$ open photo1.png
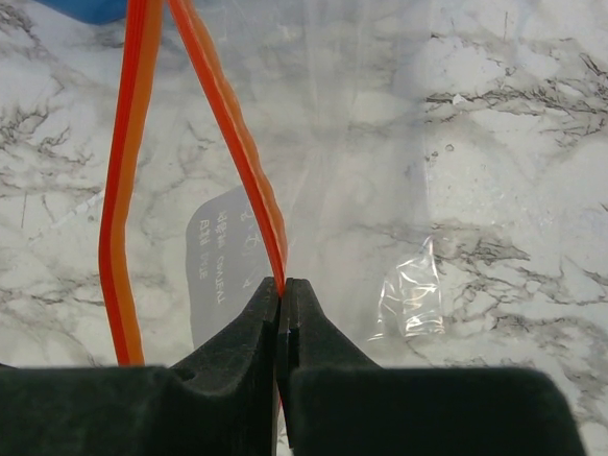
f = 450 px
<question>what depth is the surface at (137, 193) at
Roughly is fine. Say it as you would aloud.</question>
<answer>thirty-eight centimetres</answer>
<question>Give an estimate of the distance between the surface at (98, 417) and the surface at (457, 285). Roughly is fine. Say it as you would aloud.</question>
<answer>thirty-four centimetres</answer>
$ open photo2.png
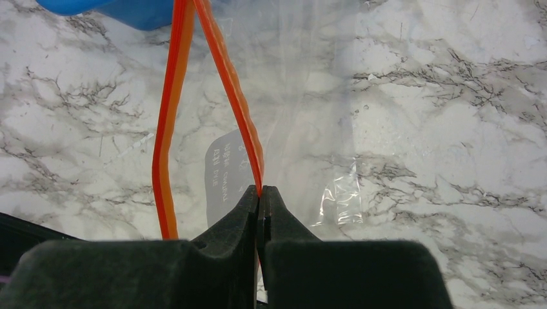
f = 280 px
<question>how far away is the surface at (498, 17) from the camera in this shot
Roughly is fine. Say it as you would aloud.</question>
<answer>thirty-two centimetres</answer>
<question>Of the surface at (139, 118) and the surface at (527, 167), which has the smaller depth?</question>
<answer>the surface at (527, 167)</answer>
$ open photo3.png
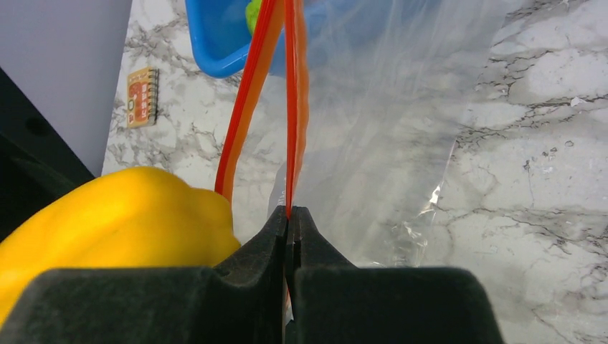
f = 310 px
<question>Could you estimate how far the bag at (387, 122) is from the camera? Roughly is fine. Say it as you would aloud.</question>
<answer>thirty-five centimetres</answer>
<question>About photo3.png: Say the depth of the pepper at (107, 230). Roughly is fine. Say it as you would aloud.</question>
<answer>nine centimetres</answer>
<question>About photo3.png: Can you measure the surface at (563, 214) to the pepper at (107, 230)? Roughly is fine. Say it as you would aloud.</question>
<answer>thirty-four centimetres</answer>
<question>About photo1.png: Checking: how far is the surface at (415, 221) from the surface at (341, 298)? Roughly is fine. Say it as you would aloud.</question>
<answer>eight centimetres</answer>
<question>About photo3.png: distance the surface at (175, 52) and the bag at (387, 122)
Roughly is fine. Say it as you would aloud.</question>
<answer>forty centimetres</answer>
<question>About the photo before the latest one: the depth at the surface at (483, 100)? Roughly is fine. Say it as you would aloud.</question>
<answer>thirty-two centimetres</answer>
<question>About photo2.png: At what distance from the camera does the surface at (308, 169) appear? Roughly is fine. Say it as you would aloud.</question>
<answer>thirty-five centimetres</answer>
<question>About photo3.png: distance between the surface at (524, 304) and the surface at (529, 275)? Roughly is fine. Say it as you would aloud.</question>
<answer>three centimetres</answer>
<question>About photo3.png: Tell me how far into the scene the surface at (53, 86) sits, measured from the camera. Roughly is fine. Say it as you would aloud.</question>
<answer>fifty-seven centimetres</answer>
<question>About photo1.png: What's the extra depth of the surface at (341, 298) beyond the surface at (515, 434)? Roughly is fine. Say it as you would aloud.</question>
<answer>thirty-two centimetres</answer>
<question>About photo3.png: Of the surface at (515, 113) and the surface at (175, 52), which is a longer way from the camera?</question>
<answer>the surface at (175, 52)</answer>
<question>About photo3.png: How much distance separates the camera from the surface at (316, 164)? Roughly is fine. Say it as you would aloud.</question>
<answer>thirty-nine centimetres</answer>
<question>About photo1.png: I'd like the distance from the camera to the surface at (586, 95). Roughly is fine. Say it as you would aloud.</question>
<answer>thirty-three centimetres</answer>
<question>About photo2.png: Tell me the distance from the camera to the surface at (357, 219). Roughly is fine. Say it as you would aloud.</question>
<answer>thirty-four centimetres</answer>
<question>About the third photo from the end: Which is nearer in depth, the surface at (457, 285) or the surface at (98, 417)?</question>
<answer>the surface at (98, 417)</answer>
